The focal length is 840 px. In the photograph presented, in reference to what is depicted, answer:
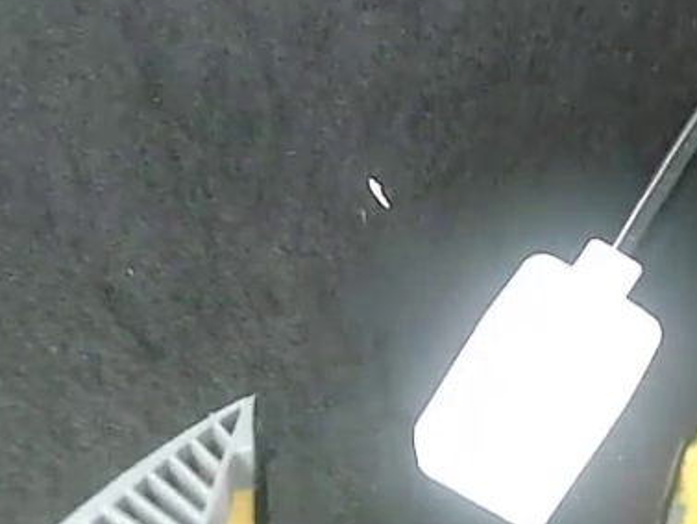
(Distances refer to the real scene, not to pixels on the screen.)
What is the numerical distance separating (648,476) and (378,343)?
2.47 inches

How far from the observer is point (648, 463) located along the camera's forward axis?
0.17 m

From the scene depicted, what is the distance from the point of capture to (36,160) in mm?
178

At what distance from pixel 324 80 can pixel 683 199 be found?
7.4cm

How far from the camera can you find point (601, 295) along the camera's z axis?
15.5 cm

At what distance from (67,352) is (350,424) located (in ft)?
0.21

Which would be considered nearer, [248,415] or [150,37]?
[248,415]

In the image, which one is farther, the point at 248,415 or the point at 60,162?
the point at 60,162

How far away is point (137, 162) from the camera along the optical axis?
175mm

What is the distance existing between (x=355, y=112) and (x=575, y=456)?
0.260 feet

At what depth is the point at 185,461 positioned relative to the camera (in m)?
0.11

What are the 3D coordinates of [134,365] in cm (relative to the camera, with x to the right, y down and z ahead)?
(-4.7, 2.3, 18.3)

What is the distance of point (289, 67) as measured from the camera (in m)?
0.17

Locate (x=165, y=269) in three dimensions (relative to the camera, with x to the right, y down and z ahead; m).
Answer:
(-0.039, 0.002, 0.179)

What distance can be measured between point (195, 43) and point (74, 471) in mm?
98

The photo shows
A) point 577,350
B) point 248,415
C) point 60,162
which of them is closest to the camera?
point 248,415

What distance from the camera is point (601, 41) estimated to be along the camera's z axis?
6.38 inches

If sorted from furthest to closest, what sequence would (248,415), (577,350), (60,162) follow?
(60,162), (577,350), (248,415)

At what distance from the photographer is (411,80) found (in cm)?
16.7

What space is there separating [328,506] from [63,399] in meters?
0.06

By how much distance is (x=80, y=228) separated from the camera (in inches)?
7.05

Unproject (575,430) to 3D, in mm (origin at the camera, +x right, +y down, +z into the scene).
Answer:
(43, 32, 158)

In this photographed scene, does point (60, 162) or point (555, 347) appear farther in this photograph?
point (60, 162)
